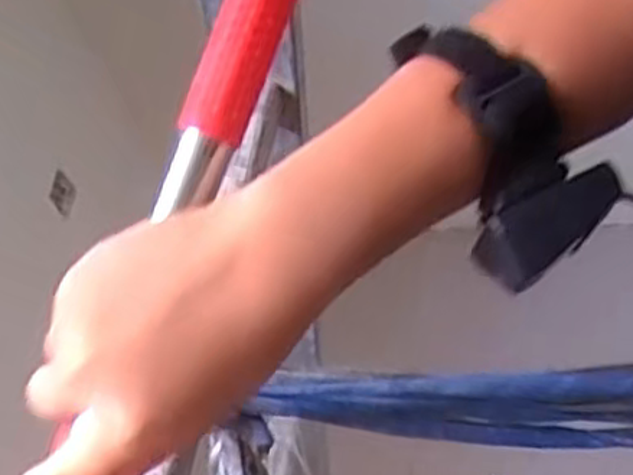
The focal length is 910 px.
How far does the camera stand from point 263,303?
338 mm

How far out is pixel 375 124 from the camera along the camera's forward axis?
36.8cm

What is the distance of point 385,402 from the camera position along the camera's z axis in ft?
1.51

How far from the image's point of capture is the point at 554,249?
0.37 m

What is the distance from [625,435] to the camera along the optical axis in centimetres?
49.9

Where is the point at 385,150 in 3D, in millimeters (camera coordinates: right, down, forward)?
(28, -33, 360)

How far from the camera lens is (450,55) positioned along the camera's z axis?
37.7cm

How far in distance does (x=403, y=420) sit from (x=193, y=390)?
161 millimetres

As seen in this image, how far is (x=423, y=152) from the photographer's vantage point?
36.0 centimetres

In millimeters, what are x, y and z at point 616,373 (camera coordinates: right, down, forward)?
(163, 74, 475)

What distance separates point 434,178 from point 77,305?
14.0cm

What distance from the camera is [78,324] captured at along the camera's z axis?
1.118ft

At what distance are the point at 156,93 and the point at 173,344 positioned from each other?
1.468ft

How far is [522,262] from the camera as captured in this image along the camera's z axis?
366 millimetres

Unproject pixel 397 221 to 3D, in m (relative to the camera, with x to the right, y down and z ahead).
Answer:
(0.032, -0.006, 0.360)

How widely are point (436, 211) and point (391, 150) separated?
3.1 cm

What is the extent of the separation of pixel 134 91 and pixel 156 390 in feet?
1.49
